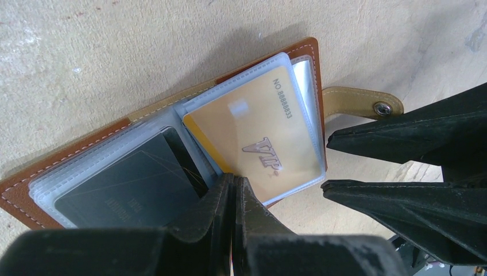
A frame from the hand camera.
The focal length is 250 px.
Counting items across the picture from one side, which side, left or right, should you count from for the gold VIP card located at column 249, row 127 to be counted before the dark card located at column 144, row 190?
right
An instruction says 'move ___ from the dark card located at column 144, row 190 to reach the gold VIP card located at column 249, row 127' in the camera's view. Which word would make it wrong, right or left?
left
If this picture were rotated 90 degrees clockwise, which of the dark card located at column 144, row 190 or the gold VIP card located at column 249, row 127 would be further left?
the dark card
